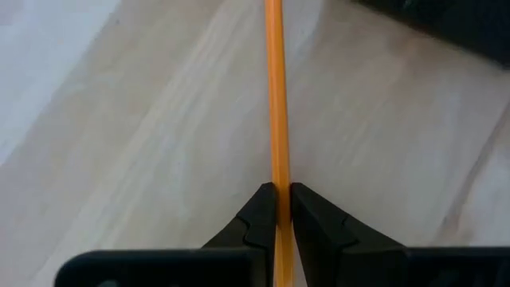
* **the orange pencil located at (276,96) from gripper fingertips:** 1.6 in
